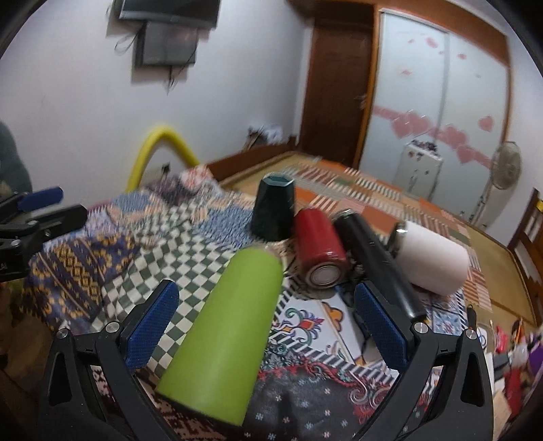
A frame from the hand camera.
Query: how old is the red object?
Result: Can't tell its age from a photo.
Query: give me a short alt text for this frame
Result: Wrist camera view of several colored objects lying on a patterned cloth in a bright room.
Query: How much further away from here is the spot at <264, 238> than the lime-green cup at <227, 326>? Measure in centimetres.
Result: Around 19.7 cm.
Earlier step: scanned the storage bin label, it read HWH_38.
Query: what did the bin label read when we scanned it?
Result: The bin label read HWH_38.
Query: The white cup at <434, 261> is less than 40 cm from camera, true?
Result: Yep.
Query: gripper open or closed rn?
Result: Open, jaws apart
Query: What's the as-the-crow-flies distance from the dark green cup at <274, 212> to the black bottle at <377, 261>? Measure in centimetres.
Result: Around 16.0 cm.
Query: I need to know which is nearer the camera, the dark green cup at <274, 212> or the red cup at <319, 251>.
Result: The red cup.
